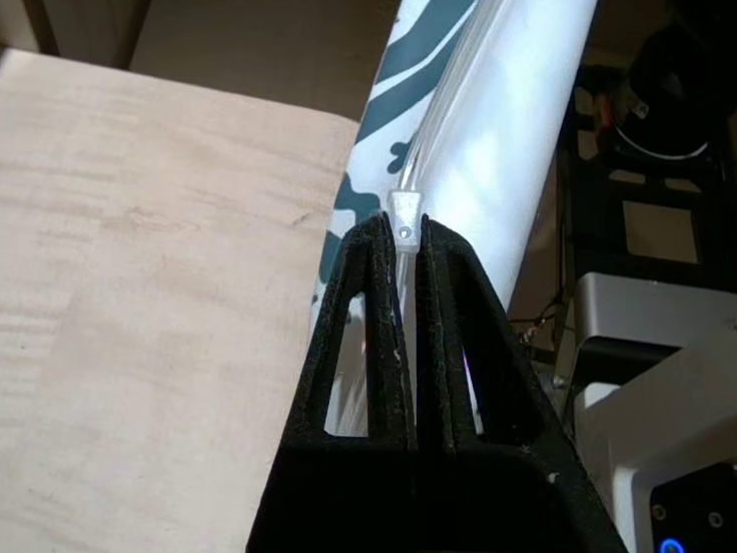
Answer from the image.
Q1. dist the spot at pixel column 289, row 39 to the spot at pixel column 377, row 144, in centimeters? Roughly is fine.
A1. The segment joining the spot at pixel column 289, row 39 and the spot at pixel column 377, row 144 has a length of 128 centimeters.

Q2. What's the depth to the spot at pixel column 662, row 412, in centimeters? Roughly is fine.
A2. The z-distance from the camera to the spot at pixel column 662, row 412 is 35 centimeters.

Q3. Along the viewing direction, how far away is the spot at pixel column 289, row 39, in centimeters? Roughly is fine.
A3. Along the camera's viewing axis, the spot at pixel column 289, row 39 is 137 centimeters out.

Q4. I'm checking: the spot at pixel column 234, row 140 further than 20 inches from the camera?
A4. no

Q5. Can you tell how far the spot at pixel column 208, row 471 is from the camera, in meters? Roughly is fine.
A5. In this image, the depth of the spot at pixel column 208, row 471 is roughly 0.25 meters.

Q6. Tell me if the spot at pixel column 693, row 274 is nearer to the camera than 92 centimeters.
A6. yes

